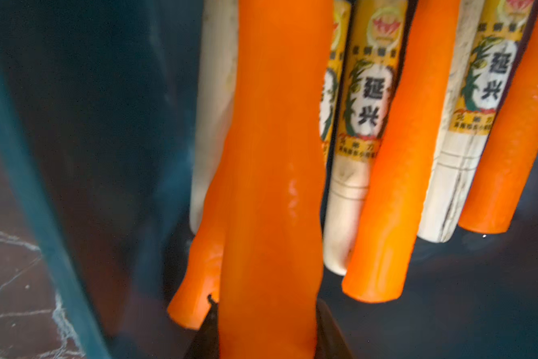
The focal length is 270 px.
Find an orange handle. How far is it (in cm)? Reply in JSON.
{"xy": [373, 282], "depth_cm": 12.7}
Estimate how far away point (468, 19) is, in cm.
11.1
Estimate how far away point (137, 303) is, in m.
0.105
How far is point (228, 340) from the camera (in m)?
0.073
